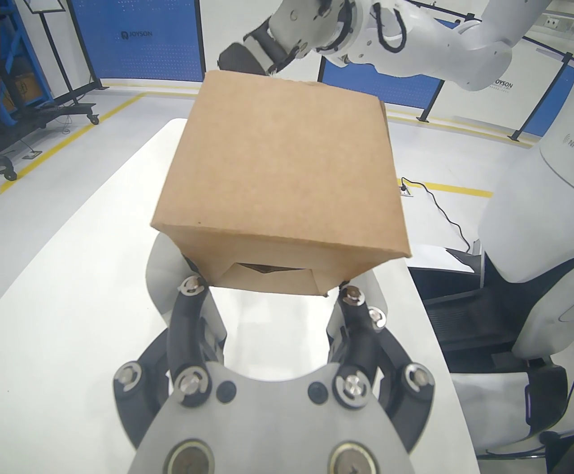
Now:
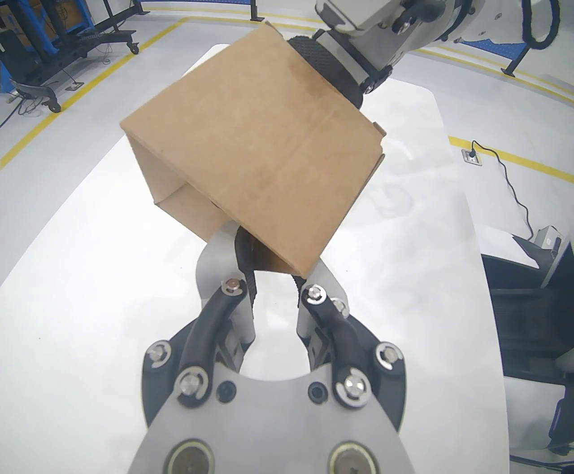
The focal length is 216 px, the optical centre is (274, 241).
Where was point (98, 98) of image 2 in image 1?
[57, 165]
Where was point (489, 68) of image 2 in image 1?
[406, 118]
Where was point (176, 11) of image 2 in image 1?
[134, 87]
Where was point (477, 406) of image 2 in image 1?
hidden
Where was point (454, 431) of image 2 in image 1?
hidden
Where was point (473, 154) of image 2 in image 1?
[404, 188]
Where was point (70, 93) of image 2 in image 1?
[27, 161]
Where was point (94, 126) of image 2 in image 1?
[52, 191]
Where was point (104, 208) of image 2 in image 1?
[72, 262]
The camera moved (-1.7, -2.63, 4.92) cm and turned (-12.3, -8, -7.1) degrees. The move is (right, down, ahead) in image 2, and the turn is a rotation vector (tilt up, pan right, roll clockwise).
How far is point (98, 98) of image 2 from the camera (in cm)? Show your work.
In image 1: (57, 165)
Lens distortion: too large to triangulate
Depth by eye ≈ 148.8 cm
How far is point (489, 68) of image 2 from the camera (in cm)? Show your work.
In image 1: (406, 118)
Lens distortion: too large to triangulate
Depth by eye ≈ 208.7 cm
